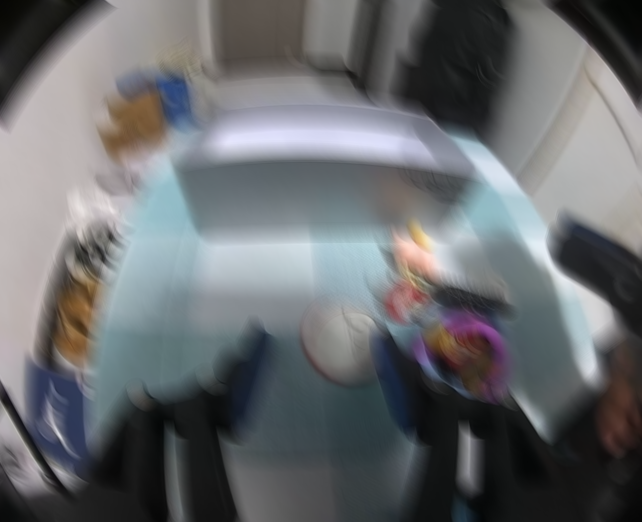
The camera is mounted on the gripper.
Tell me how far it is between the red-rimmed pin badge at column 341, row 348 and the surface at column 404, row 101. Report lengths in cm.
59.9
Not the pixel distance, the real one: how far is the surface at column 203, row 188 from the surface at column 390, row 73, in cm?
123.7
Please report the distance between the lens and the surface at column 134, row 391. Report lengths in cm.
9.8
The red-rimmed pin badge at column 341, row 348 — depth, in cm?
12.1
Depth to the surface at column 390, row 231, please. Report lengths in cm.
16.4
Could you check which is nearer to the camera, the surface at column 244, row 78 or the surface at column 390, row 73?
surface at column 390, row 73
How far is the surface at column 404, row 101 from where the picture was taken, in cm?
46.5
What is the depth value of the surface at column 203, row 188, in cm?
11.8
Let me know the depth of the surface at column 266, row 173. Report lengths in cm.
11.6
